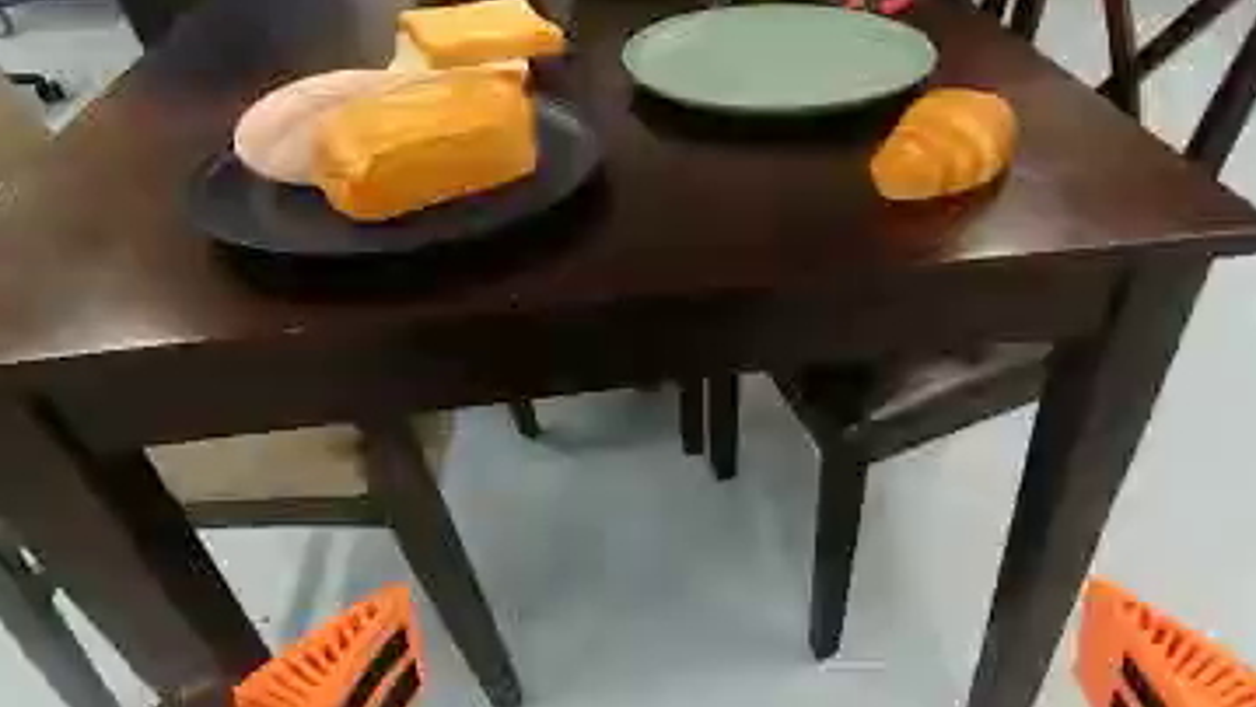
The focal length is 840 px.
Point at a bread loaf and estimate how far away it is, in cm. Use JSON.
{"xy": [428, 148], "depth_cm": 48.0}
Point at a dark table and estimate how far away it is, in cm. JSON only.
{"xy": [683, 292], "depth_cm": 44.6}
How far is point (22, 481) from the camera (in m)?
0.460
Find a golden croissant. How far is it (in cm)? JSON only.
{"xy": [949, 148], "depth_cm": 51.3}
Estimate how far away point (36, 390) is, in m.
0.428
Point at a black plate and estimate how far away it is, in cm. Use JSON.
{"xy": [544, 197], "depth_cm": 50.3}
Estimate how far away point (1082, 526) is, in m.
0.715
